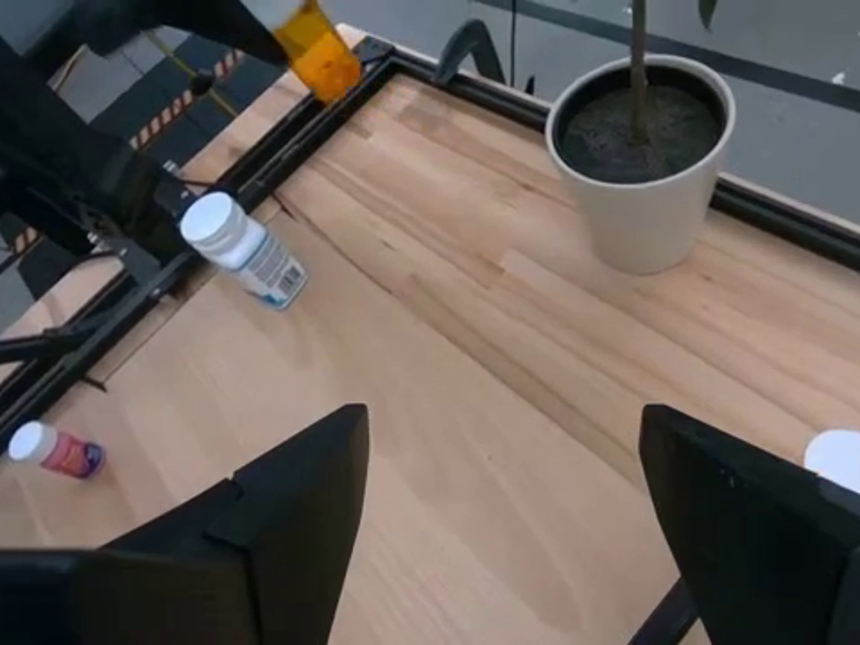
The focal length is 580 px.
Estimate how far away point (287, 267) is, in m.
0.412
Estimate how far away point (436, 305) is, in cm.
57.3
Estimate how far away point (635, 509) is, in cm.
28.5
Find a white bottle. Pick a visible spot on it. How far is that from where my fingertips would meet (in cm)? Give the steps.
Where the fingertips would meet: pixel (510, 426), depth ≈ 10.9 cm
White bottle: pixel (228, 235), depth ≈ 37.2 cm
Forward = object depth − fingertip depth = 37.2 − 10.9 = 26.3 cm
Right of the fingertips ≈ -15.4 cm
Down from the fingertips ≈ -7.7 cm
Distance = √(forward² + right² + down²) = √(26.3² + (-15.4)² + (-7.7)²) = 31.4 cm
